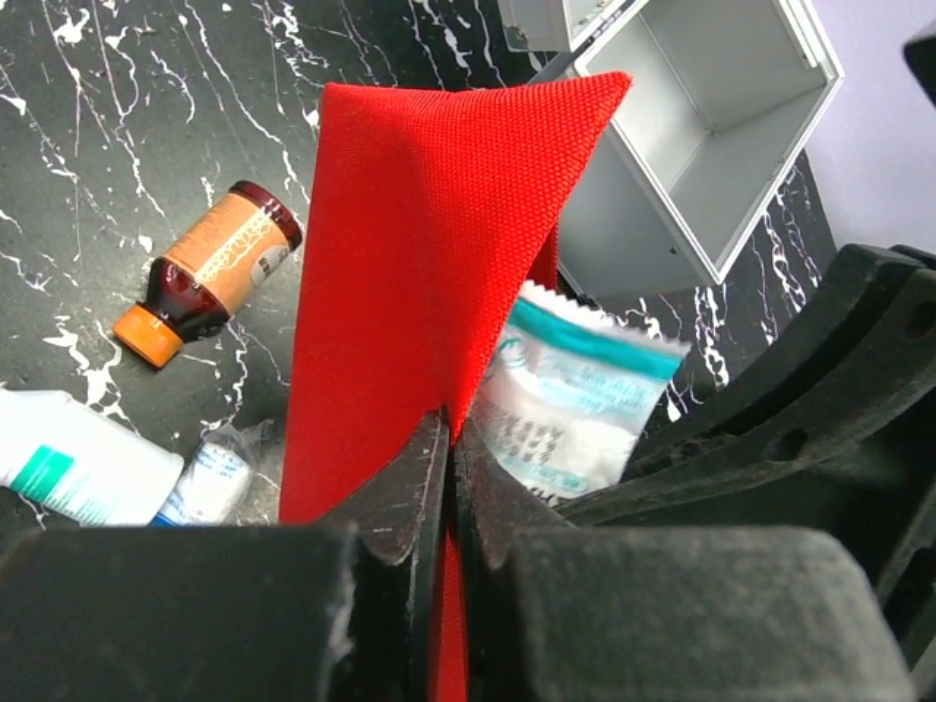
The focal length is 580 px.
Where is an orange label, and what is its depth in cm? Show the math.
Pixel: (231, 249)
Edge pixels: (199, 283), (264, 213)
Size in the image = √((264 − 199)² + (283 − 213)²) = 96 px
Actual size ≈ 4.7 cm
Depth = focal length × actual size ÷ size in the image = 580 × 4.7 ÷ 96 = 28.4 cm
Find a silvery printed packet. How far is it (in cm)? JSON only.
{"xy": [574, 383], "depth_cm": 13.5}
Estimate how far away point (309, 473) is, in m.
0.193
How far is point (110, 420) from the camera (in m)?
0.262
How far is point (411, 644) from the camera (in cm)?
5.8
